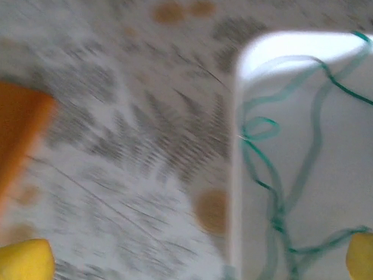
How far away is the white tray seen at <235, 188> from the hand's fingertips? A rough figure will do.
~177 mm

